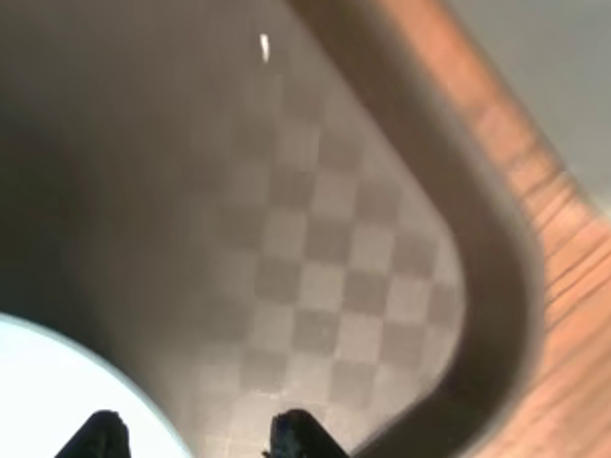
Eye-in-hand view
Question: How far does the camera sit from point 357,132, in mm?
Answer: Measured from the camera, point 357,132 is 184 mm away.

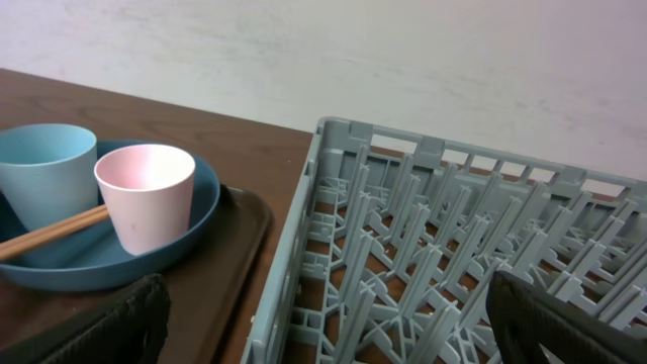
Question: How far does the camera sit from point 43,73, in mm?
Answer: Measured from the camera, point 43,73 is 638 mm away.

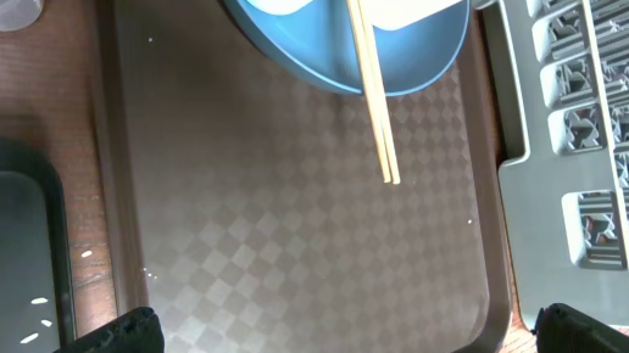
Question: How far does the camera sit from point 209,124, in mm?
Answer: Measured from the camera, point 209,124 is 248 mm away.

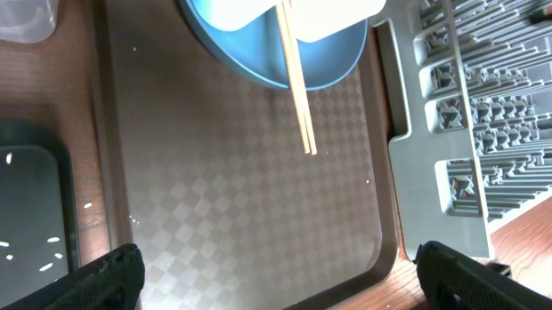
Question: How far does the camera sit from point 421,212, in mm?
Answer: Measured from the camera, point 421,212 is 351 mm away.

